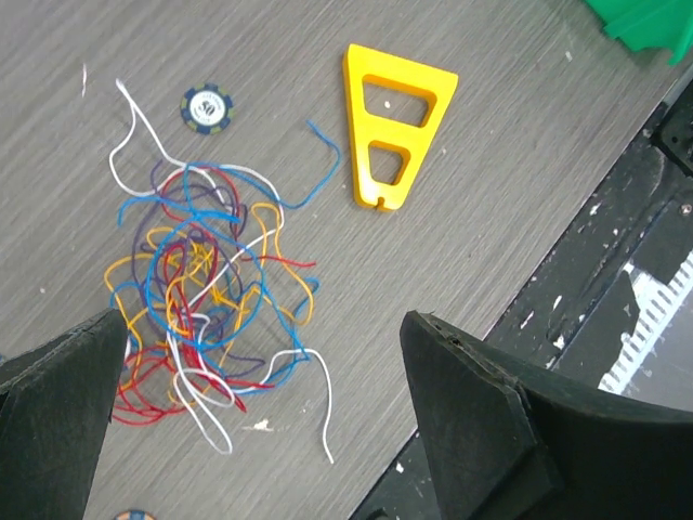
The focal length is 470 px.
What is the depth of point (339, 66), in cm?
38.7
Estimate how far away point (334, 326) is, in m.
0.369
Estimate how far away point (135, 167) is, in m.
0.353
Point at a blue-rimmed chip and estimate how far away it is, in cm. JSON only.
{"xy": [207, 107], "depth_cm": 36.3}
